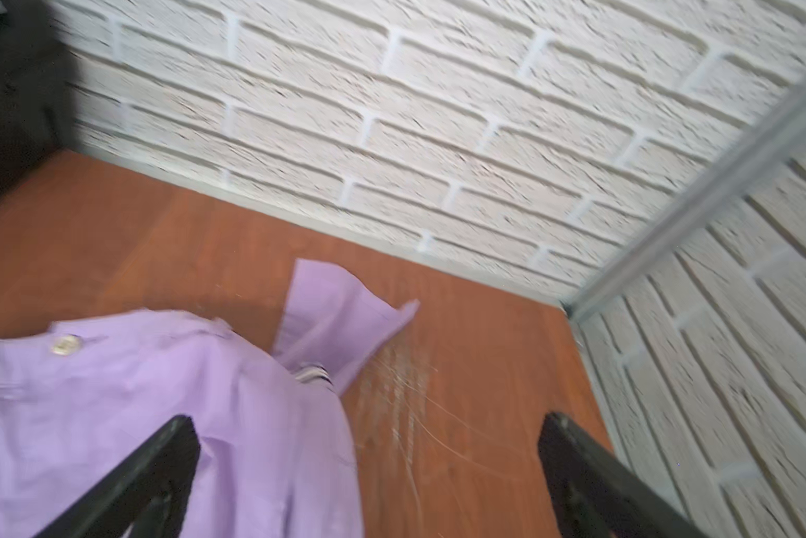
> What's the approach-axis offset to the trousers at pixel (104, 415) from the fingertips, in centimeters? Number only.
10.1
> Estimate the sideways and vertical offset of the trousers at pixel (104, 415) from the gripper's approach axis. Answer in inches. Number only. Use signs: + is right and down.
[-7.4, 4.9]
